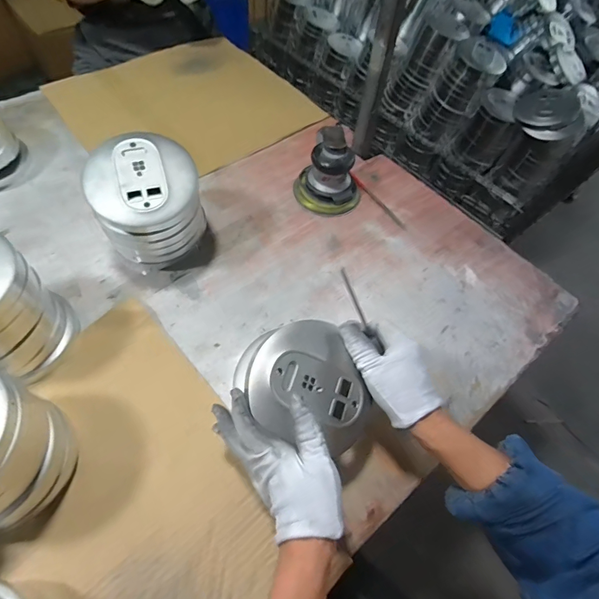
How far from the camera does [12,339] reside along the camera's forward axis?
444 mm

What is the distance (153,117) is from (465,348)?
0.684 meters

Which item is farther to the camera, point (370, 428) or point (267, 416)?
point (370, 428)

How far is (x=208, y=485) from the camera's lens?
0.432m

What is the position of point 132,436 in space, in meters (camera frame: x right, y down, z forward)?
(-0.193, 0.158, 0.457)

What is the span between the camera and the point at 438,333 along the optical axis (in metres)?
0.563

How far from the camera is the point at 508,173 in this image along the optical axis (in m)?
1.052

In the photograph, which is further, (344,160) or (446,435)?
(344,160)

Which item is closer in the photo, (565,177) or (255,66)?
(255,66)

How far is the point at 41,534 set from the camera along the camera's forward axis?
401 millimetres

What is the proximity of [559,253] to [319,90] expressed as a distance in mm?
1079

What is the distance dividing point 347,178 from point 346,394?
39.8 centimetres

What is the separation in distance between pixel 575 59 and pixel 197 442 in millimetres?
1268

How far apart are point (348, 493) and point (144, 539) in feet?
0.715

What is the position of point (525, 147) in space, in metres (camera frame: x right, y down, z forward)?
(0.556, -0.374, 0.982)

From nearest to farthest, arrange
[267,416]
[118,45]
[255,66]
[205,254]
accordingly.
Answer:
[267,416]
[205,254]
[255,66]
[118,45]

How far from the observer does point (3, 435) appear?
1.083 feet

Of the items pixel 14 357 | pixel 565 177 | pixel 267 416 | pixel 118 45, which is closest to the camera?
pixel 267 416

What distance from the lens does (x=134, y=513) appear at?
0.417 m

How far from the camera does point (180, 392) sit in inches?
19.27

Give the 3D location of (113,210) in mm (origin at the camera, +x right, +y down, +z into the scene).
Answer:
(-219, -105, 465)

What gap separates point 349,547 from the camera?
0.418 meters

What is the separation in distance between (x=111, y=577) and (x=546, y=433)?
4.113 ft
